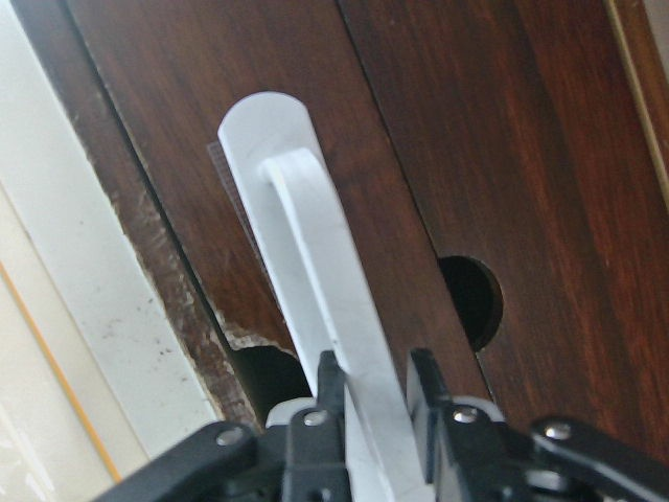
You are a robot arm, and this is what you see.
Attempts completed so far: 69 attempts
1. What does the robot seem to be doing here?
Pulling or gripping a white handle
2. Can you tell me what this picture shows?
A black two-fingered gripper is at a white handle on a dark brown wooden surface with dark cutout holes and a worn, chipped edge.
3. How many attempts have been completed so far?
69 attempts
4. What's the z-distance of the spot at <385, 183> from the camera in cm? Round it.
17 cm
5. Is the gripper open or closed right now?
The gripper's fingers are partly open, on either side of a white piece.
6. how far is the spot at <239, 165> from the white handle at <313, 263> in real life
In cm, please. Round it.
4 cm
